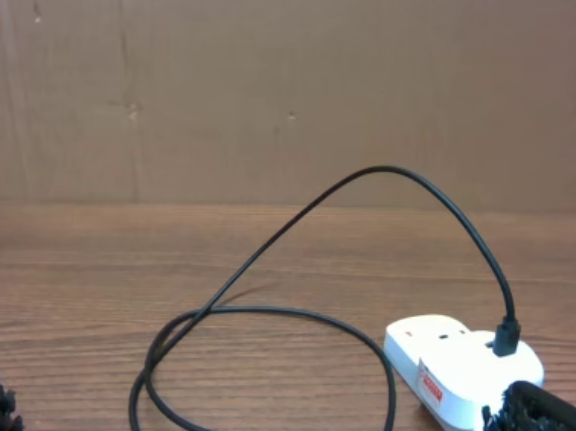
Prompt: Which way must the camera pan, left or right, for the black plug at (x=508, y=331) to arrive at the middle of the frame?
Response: Right.

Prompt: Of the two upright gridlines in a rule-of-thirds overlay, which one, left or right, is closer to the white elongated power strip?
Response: Right.

